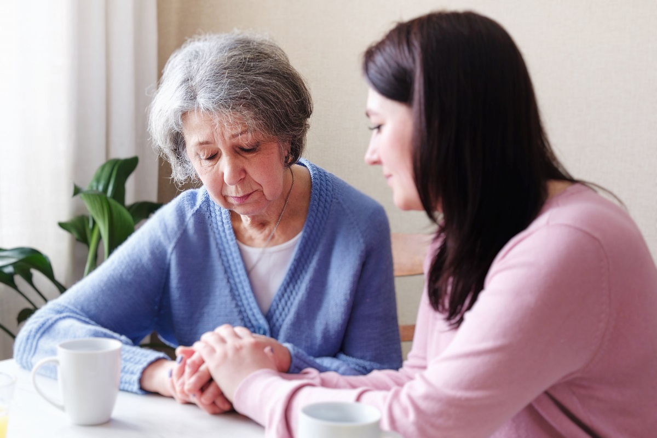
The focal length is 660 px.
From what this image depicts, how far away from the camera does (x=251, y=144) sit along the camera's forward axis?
4.00 ft

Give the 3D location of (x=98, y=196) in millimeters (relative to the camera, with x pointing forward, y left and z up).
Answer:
(2104, 730, 72)

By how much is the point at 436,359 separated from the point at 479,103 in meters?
0.30

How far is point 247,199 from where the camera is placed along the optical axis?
1.27 meters

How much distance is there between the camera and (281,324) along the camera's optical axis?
1.31 m

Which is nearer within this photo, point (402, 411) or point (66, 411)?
point (402, 411)

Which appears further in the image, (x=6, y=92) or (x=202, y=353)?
(x=6, y=92)

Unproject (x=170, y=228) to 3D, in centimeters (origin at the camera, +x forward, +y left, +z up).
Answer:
(136, 32, -2)

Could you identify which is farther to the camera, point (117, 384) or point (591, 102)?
point (591, 102)

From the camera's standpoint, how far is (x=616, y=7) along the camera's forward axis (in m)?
1.92

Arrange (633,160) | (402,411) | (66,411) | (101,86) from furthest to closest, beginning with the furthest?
(101,86) → (633,160) → (66,411) → (402,411)

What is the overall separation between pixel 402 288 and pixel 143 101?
1.27 meters

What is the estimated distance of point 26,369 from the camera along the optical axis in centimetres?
117

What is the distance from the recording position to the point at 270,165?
1.26 metres

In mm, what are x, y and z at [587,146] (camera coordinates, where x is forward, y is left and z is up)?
(2018, -788, 221)

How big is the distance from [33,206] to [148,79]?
72 centimetres

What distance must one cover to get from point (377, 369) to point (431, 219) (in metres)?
0.47

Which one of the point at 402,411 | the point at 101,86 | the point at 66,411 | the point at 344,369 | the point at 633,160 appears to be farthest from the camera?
the point at 101,86

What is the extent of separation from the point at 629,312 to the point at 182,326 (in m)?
0.91

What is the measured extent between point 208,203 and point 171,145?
15cm

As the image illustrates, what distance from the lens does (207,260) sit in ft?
4.46

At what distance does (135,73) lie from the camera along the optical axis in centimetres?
263

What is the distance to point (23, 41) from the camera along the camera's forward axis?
2.19m
